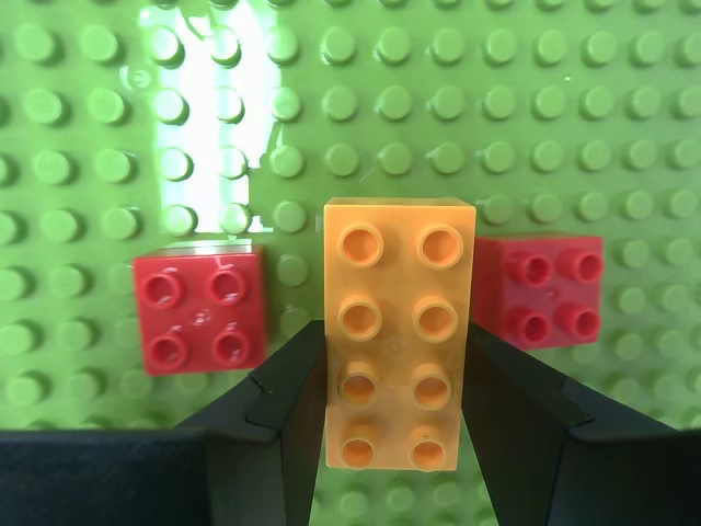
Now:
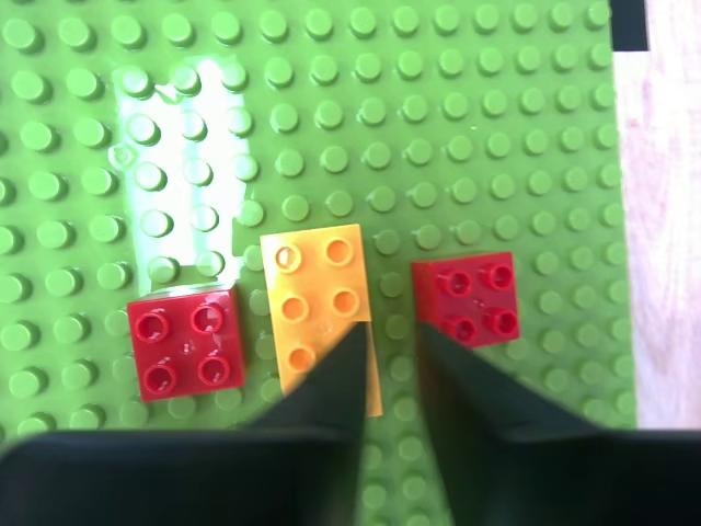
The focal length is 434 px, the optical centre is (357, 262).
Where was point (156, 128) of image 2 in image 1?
[179, 46]
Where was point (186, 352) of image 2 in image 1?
[200, 323]
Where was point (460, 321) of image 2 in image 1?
[531, 317]
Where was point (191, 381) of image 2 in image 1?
[203, 358]
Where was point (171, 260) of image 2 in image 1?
[189, 210]
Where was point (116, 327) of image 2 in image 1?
[121, 283]
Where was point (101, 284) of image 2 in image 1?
[106, 231]
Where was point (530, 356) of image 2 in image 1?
[598, 361]
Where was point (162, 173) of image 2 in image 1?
[184, 103]
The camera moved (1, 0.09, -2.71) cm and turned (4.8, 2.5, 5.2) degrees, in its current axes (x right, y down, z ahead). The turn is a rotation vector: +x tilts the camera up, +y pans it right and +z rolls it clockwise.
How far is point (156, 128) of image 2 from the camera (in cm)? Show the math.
In image 1: (179, 46)
Lens distortion: small
Corrected for the turn = (179, 46) rotated by (-4.8, -2.5, -5.2) degrees = (146, 103)
Shift in y = 103 - 128 = -25 px
Pixels from centre = 103 - 262 = -159 px
Depth = (focal length * move down - pixels from centre * move ahead) / shift = (434 * 0.09 - (-159) * (-2.71)) / (-25) = (39.06 - 430.89) / (-25) = -391.83 / (-25) = 15.7 cm
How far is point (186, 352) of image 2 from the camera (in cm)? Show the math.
In image 1: (200, 323)
Lens distortion: small
Corrected for the turn = (200, 323) rotated by (-4.8, -2.5, -5.2) degrees = (183, 377)
Shift in y = 377 - 352 = 25 px
Pixels from centre = 377 - 262 = 115 px
Depth = (focal length * move down - pixels from centre * move ahead) / shift = (434 * 0.09 - 115 * (-2.71)) / 25 = (39.06 - (-311.65)) / 25 = 350.71 / 25 = 14.0 cm
